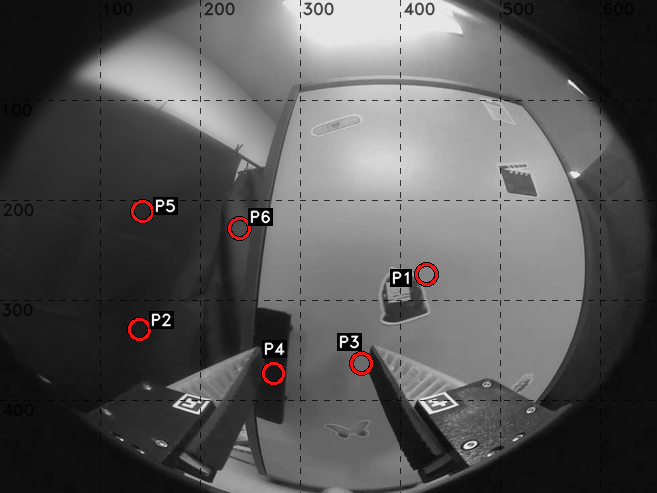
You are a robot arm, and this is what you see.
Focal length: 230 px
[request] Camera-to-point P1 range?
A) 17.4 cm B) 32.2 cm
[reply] A)
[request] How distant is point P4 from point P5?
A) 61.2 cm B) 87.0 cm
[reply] B)
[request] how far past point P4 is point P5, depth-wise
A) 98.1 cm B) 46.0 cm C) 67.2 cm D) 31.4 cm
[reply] B)
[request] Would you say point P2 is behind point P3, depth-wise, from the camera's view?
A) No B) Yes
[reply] B)
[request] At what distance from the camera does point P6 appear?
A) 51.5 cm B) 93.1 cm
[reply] B)
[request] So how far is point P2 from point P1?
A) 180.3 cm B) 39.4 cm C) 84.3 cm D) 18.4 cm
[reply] C)
